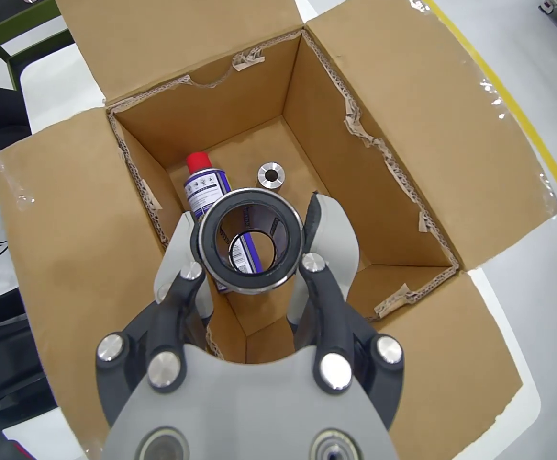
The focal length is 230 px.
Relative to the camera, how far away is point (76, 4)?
0.521 ft

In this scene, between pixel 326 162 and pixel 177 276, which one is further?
pixel 326 162

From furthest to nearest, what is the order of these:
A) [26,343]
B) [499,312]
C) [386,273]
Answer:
[26,343] → [499,312] → [386,273]

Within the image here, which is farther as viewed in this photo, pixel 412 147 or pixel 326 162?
pixel 326 162

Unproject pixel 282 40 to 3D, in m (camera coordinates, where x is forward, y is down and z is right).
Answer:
(0.230, -0.208, 0.005)

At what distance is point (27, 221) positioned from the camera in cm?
16.7

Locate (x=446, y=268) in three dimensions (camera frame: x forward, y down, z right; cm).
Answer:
(22.3, 3.6, 15.7)

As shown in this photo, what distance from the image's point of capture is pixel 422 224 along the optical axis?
22.8 cm

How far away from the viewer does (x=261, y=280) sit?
0.342ft

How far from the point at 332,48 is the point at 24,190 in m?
0.33

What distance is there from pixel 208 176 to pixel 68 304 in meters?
0.19

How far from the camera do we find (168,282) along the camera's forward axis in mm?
91

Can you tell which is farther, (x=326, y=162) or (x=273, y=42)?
(x=326, y=162)

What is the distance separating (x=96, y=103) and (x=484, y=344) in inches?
24.22

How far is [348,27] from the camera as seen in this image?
0.23 m

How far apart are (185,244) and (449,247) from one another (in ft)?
0.77

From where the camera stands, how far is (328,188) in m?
0.37

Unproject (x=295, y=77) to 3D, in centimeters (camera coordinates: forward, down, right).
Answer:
(29.2, -20.6, 2.2)

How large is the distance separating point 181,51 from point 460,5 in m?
2.19

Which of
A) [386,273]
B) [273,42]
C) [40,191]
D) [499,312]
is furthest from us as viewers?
[499,312]

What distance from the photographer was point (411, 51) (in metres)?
0.22

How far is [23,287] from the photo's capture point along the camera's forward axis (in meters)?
0.16

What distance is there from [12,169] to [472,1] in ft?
8.23
